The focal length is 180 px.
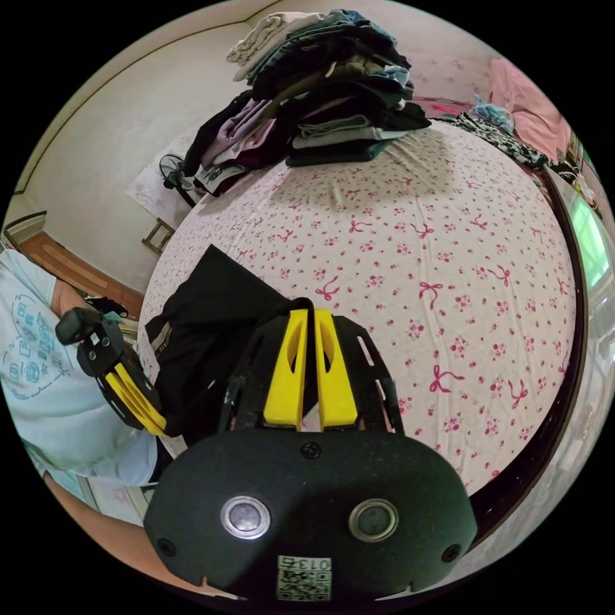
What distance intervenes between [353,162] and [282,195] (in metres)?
0.173

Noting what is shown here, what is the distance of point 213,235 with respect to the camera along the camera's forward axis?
41.2cm

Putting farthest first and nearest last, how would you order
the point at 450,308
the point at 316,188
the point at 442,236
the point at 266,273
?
the point at 316,188 > the point at 266,273 > the point at 442,236 > the point at 450,308

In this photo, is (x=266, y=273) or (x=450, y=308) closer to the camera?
(x=450, y=308)

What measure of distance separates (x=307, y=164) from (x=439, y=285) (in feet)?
1.394

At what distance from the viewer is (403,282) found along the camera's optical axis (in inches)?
6.72

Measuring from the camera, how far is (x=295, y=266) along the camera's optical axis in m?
0.241

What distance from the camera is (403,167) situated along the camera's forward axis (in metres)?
0.238

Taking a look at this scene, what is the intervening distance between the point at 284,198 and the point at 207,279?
9.01 inches

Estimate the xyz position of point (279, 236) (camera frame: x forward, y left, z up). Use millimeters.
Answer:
(282, 48, 126)

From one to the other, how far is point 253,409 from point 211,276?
317mm

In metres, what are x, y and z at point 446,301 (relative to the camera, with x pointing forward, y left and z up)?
(0.145, -0.135, 0.011)

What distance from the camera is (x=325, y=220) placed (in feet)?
0.830

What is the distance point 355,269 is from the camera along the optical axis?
0.657 feet

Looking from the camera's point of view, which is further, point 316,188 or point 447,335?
point 316,188

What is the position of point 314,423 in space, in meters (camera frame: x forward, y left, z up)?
(0.155, -0.006, -0.107)

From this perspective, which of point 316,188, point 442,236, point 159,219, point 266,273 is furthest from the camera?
point 159,219

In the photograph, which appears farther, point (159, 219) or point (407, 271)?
point (159, 219)

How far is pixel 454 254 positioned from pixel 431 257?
30mm

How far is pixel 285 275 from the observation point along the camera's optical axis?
241 mm

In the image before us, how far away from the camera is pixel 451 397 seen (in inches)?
4.50

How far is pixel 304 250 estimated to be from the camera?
0.806 ft

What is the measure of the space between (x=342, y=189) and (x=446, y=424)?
35.8cm
